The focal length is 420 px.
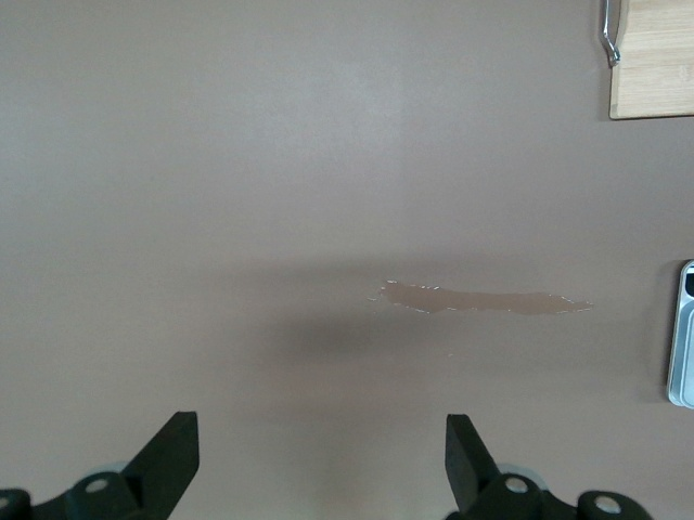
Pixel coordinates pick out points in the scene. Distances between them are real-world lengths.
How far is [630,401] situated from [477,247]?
0.32 metres

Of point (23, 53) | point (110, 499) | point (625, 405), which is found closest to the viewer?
point (110, 499)

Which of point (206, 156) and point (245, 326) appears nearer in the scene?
point (206, 156)

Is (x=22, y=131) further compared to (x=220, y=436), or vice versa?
(x=220, y=436)

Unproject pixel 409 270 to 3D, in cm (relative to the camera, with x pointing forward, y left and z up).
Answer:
(55.0, -7.7, -0.7)

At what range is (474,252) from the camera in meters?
0.55

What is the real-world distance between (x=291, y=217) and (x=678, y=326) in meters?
0.52

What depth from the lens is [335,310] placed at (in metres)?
0.56

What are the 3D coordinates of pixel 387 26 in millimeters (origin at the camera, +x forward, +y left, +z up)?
(487, -43, 278)

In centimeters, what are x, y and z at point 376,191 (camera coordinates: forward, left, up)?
(52.8, -3.3, 9.2)

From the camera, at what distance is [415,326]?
56.7cm

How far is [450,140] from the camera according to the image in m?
0.51

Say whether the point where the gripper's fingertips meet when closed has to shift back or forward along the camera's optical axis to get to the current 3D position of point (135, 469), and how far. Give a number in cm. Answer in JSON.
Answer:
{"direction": "back", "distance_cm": 4.9}

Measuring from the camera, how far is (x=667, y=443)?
601 millimetres

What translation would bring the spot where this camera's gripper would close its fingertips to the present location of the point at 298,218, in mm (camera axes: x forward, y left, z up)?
(372, 55, 121)

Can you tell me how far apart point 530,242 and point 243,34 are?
43.5 centimetres

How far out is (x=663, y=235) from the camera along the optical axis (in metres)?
0.54

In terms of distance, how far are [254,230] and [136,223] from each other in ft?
0.50

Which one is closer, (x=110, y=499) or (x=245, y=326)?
(x=110, y=499)

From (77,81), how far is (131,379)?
39.2 centimetres

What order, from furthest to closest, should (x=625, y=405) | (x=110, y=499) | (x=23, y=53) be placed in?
(x=625, y=405)
(x=23, y=53)
(x=110, y=499)

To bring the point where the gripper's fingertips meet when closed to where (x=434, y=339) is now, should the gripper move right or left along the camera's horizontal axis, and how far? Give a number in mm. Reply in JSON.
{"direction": "right", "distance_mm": 124}

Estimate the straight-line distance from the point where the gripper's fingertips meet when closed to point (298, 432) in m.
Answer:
0.48

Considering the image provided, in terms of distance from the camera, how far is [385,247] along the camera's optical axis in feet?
1.78

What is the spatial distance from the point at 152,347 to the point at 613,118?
2.177 feet

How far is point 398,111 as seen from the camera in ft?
1.66

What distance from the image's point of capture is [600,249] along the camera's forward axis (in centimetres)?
54.2
